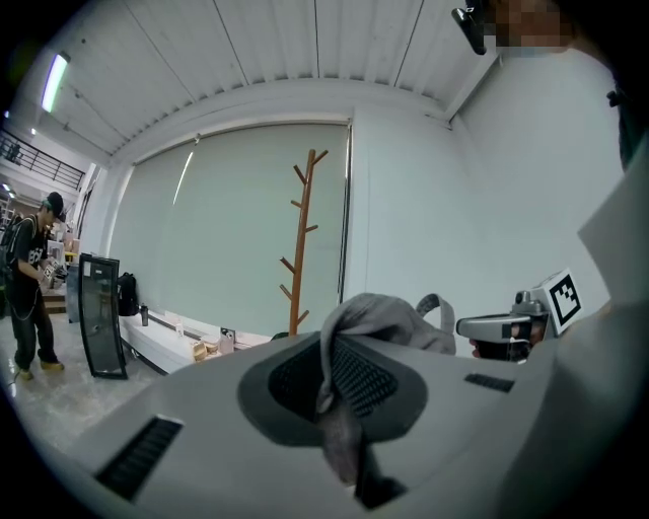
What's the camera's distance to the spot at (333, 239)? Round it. 111 cm.
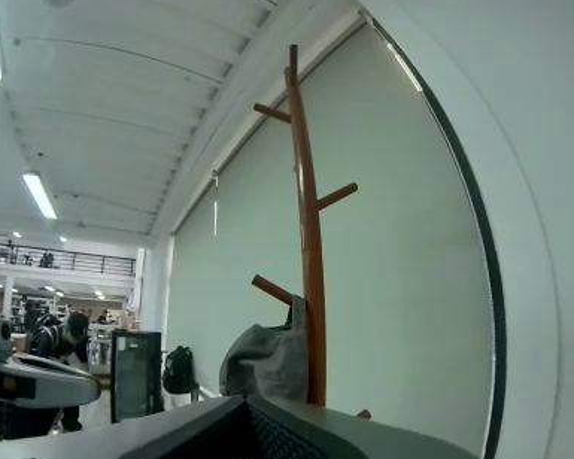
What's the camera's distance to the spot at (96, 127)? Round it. 164 cm.
